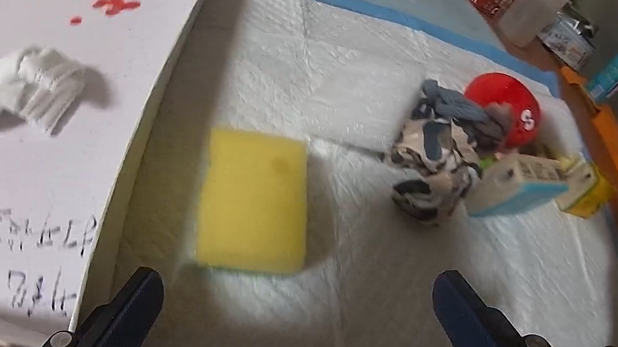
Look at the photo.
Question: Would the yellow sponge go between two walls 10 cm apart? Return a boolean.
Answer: True

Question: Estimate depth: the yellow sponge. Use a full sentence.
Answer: The estimated depth of the yellow sponge from the camera is 12.6 cm.

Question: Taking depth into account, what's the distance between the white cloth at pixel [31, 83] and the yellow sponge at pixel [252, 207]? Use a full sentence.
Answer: Measured in 3D, the distance from the white cloth at pixel [31, 83] to the yellow sponge at pixel [252, 207] is 13.4 cm.

